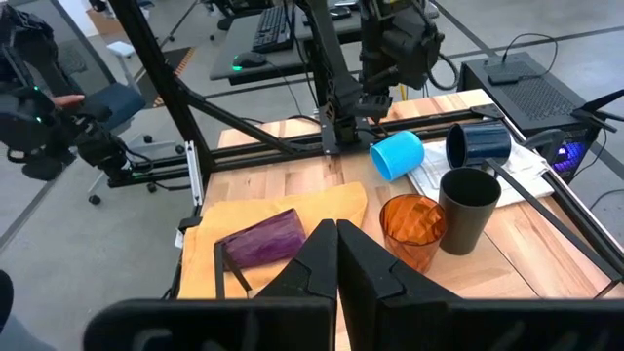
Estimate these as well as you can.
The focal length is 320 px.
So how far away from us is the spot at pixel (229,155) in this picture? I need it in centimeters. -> The spot at pixel (229,155) sits about 83.5 cm away.
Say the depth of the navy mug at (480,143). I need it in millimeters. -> It's 594 mm away.
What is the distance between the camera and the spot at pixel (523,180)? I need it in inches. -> I'd say 24.4 in.
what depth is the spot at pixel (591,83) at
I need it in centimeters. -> Around 220.1 cm.
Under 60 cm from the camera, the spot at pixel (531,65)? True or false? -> false
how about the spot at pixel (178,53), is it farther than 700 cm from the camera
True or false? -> false
